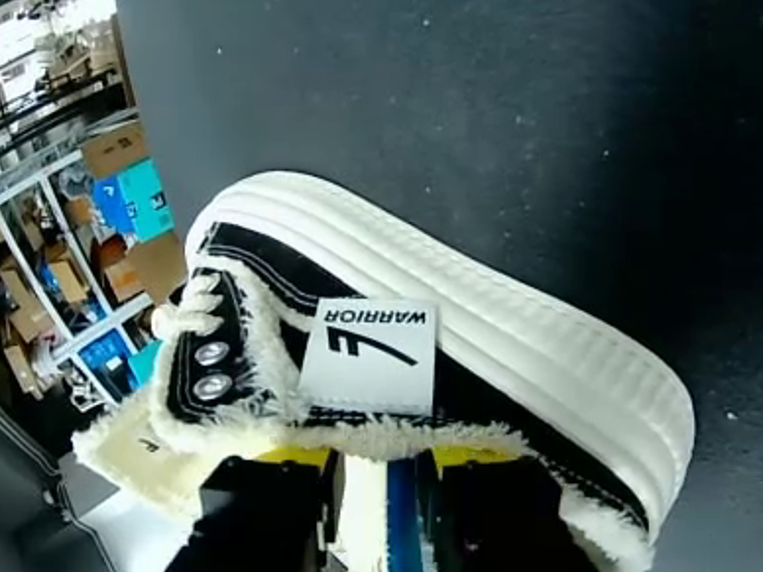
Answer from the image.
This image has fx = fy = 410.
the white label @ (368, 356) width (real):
3.4 centimetres
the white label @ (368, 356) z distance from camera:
10.6 centimetres
